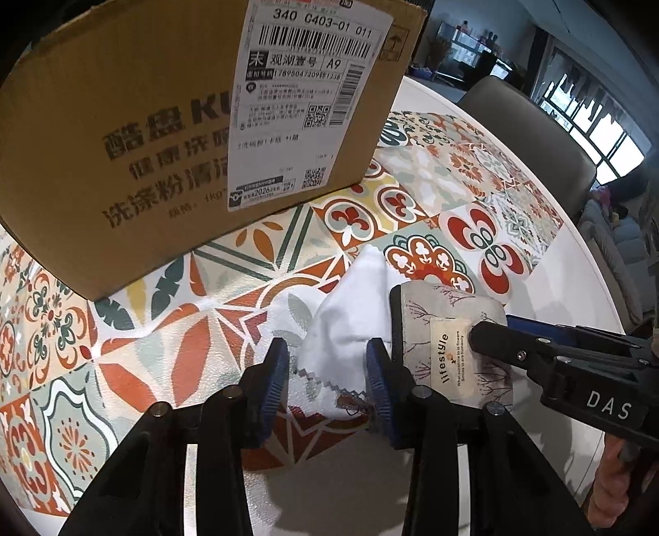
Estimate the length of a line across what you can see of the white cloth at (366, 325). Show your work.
Physical size ≈ 4.4 cm
Edge pixels: (322, 302), (391, 338)
Size in the image = √((391 − 322)² + (338 − 302)²) = 78 px
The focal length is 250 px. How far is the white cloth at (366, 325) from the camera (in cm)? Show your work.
Depth = focal length × physical size / size in the image = 250 × 4.4 / 78 = 14.1 cm
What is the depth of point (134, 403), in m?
0.10
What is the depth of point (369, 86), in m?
0.11
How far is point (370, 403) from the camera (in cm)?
12.2
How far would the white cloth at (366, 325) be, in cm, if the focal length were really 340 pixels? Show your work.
Depth = focal length × physical size / size in the image = 340 × 4.4 / 78 = 19.2 cm
